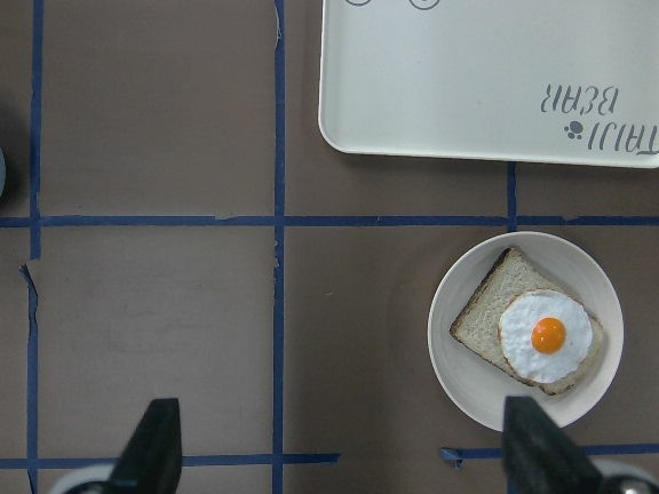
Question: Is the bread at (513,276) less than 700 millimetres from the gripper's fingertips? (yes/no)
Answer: Yes

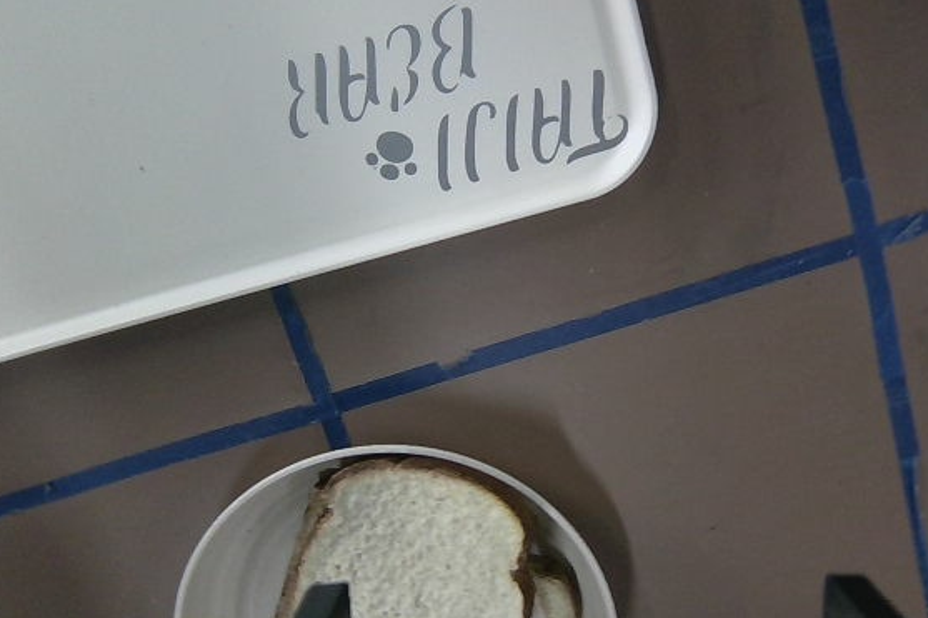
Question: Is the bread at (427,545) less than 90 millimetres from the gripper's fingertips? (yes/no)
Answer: No

